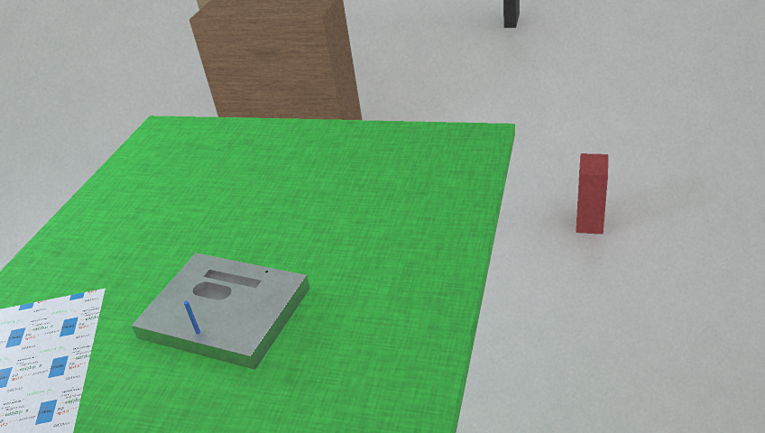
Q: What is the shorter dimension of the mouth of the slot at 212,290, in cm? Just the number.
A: 3
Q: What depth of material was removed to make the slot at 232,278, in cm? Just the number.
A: 1
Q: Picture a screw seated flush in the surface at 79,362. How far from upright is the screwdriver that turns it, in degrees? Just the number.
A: 0
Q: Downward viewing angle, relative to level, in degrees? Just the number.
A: 37
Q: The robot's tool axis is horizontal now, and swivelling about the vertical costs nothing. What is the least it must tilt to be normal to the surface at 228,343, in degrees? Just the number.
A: 90
